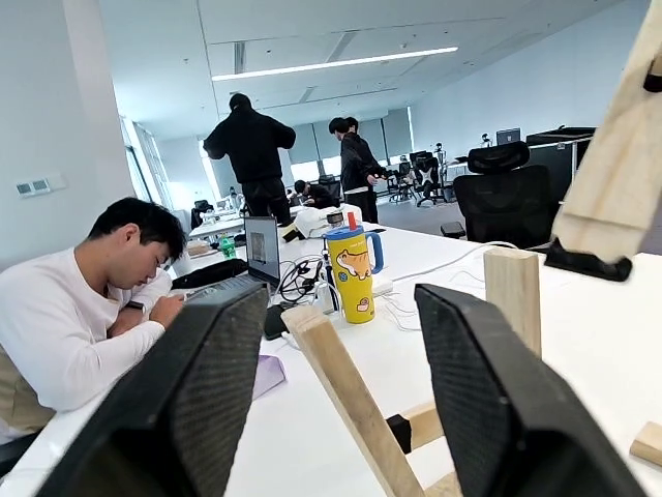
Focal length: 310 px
Query: Is the spot at (368, 332) nearer than 200 cm to the camera or not?
Result: Yep.
Query: the spot at (305, 297) further from lens than the spot at (43, 364)
Result: Yep.
Query: How much larger is the depth of the spot at (13, 413) than that of the spot at (295, 421)?
Result: 27.9 cm.
Query: How far back from the lens is the spot at (620, 440)?
Result: 32.1 cm.
Query: What's the z-distance of the spot at (31, 408) from the camera?
Result: 73.9 cm.
Query: Straight-line distance, the spot at (305, 297) to the spot at (620, 440)?
Result: 68.6 cm.
